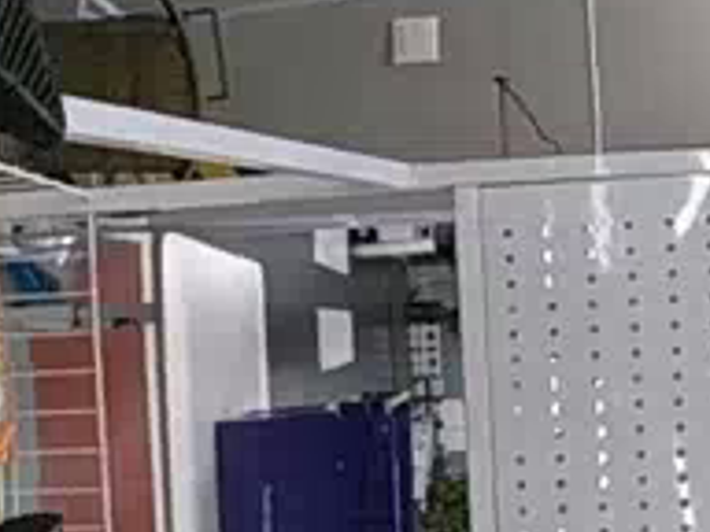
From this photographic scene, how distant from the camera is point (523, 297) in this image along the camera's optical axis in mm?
498

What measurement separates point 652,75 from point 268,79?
1.05 metres

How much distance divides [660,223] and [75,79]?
1.49 m

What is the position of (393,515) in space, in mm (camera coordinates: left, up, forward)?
(-65, -425, 1331)

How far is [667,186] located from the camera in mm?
492

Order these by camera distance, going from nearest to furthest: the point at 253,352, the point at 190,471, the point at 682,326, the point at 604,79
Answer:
1. the point at 682,326
2. the point at 190,471
3. the point at 253,352
4. the point at 604,79

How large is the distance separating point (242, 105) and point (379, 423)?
1285mm

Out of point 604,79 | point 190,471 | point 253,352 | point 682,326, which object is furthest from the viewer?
point 604,79

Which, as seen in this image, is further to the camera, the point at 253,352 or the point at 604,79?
the point at 604,79

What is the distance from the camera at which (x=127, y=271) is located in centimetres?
191.7

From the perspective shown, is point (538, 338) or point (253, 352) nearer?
point (538, 338)

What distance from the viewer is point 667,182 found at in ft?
1.61

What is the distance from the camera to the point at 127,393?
1763 millimetres

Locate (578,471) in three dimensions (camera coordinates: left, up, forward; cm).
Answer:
(-14.0, -12.9, 48.9)

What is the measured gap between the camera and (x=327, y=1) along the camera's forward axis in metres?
2.31

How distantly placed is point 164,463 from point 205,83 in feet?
4.47

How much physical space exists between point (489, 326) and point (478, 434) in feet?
0.22

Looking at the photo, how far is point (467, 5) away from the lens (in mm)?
2242

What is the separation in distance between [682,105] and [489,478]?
189.2 cm

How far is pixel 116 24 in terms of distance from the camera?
5.635 feet

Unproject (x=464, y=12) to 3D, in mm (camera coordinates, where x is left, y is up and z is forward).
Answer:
(-298, 689, 2242)

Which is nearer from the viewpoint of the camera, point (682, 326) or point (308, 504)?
point (682, 326)

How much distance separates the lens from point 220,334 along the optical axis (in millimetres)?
1504
